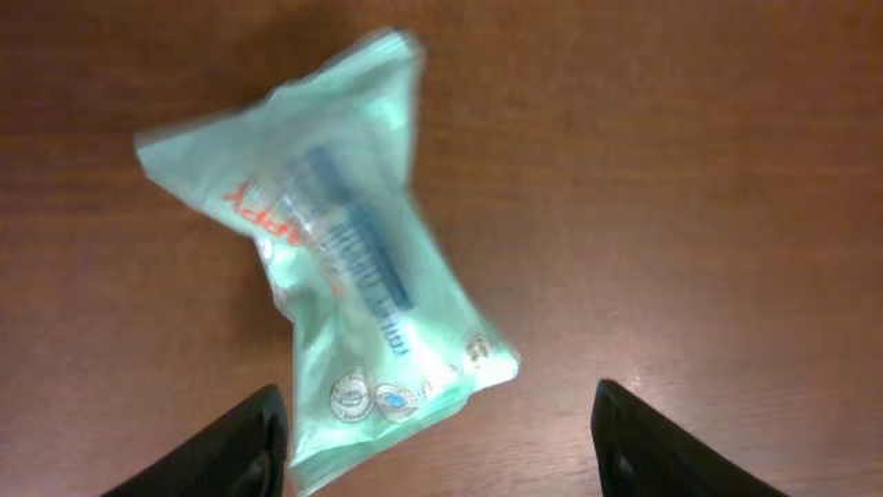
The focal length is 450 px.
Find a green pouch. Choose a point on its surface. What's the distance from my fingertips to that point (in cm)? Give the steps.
Where the fingertips would meet: pixel (438, 408), depth ≈ 9.5 cm
Green pouch: pixel (290, 166), depth ≈ 12.2 cm
Forward = object depth - fingertip depth = 12.2 - 9.5 = 2.7 cm
Right of the fingertips ≈ -4.1 cm
Down from the fingertips ≈ -5.6 cm
Total distance = √(forward² + right² + down²) = √(2.7² + (-4.1)² + (-5.6)²) = 7.4 cm
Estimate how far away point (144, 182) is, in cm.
15.7
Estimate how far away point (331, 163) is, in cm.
12.3
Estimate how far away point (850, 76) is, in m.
0.212
